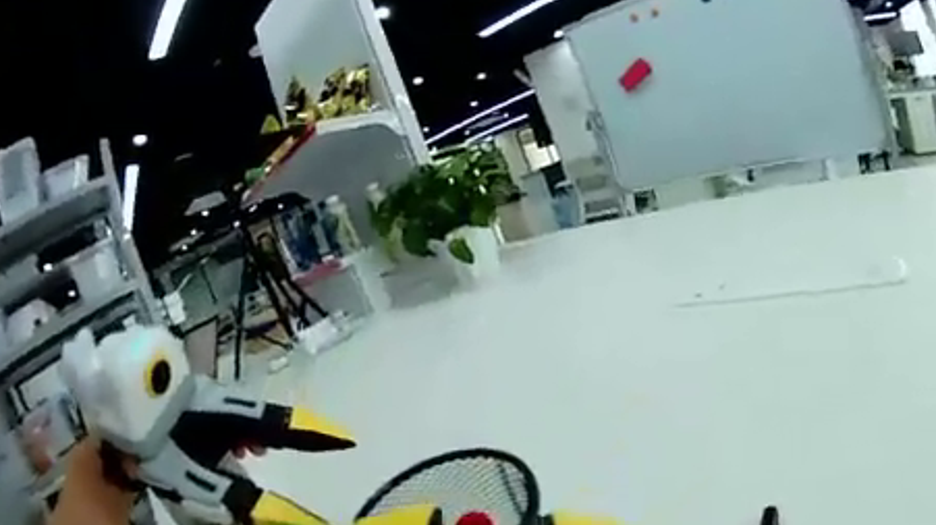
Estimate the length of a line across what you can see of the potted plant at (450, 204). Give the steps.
Actual span ≈ 31.1 cm
Edges: (424, 255), (483, 145)
Span in the image = √((483 − 424)² + (255 − 145)²) = 125 px
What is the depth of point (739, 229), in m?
0.684
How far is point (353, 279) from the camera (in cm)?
110.9
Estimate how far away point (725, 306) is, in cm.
45.0
